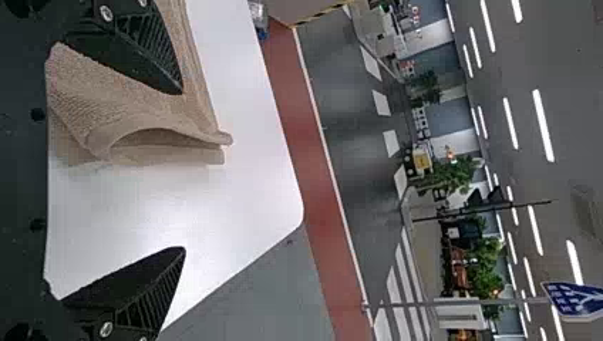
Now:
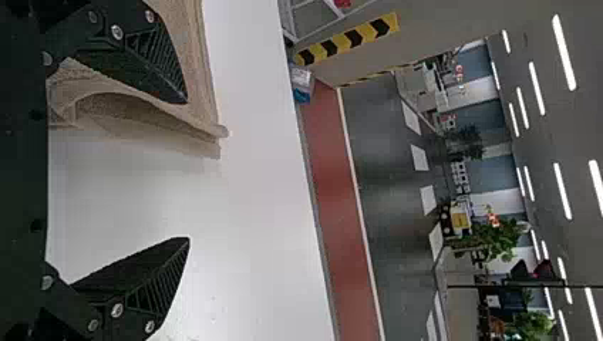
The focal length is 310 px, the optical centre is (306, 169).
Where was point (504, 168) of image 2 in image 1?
[460, 110]
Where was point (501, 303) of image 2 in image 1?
[460, 233]
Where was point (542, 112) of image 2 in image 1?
[493, 50]
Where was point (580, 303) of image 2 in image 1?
[524, 220]
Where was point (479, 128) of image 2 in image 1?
[437, 73]
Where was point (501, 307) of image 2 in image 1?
[460, 237]
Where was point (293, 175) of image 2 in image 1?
[244, 33]
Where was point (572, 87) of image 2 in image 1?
[518, 19]
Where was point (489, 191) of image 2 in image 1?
[447, 133]
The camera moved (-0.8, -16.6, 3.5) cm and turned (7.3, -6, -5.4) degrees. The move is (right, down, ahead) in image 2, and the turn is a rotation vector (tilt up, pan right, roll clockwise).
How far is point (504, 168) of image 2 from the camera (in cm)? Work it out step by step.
Same point in image 1: (460, 110)
Lens distortion: small
Corrected for the turn = (460, 110) rotated by (-7.3, 6, 5.4) degrees = (504, 165)
Shift in y = 165 - 168 = -3 px, too small to triangulate
Estimated depth: about 1359.0 cm
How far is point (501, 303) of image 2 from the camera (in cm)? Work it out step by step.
Same point in image 1: (460, 233)
Lens distortion: small
Corrected for the turn = (460, 233) rotated by (-7.3, 6, 5.4) degrees = (501, 298)
Shift in y = 298 - 303 = -5 px, too small to triangulate
Estimated depth: about 1205.3 cm
